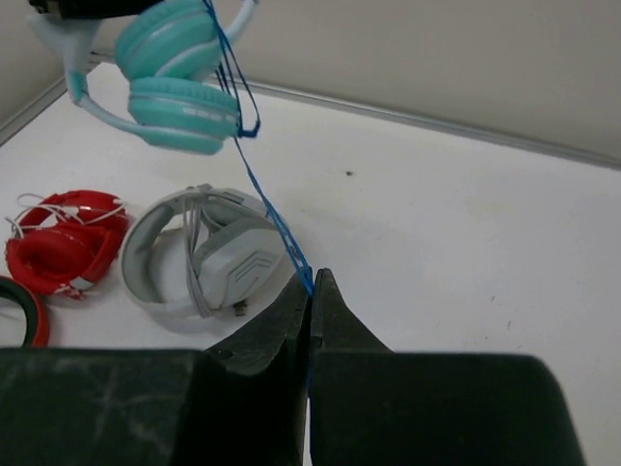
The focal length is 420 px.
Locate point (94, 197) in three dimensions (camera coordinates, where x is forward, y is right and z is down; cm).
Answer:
(54.5, -27.6, -4.5)

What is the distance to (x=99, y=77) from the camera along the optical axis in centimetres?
82.3

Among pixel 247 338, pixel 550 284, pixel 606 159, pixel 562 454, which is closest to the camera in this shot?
pixel 562 454

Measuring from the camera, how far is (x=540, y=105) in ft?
2.148

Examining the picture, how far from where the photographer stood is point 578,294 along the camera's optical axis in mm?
516

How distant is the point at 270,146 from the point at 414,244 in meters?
0.289

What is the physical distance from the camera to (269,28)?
28.68 inches

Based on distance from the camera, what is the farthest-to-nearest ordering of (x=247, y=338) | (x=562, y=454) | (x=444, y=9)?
(x=444, y=9)
(x=247, y=338)
(x=562, y=454)

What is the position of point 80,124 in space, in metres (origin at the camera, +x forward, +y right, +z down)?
(0.737, -0.399, -0.189)

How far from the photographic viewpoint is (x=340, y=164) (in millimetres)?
663

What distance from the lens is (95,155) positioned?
690mm

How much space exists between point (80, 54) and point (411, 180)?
462 millimetres

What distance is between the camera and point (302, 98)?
770 mm

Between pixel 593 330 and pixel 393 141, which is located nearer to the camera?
pixel 593 330

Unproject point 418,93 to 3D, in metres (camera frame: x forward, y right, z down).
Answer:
(0.722, 0.191, -0.246)

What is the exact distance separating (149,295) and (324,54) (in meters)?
0.498

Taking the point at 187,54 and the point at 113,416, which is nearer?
the point at 113,416

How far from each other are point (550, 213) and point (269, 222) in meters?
0.412

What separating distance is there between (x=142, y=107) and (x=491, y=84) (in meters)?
0.554

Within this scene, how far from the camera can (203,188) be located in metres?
0.542

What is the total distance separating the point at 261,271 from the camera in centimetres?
47.3

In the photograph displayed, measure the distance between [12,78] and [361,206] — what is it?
70.0 centimetres

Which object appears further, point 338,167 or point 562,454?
point 338,167
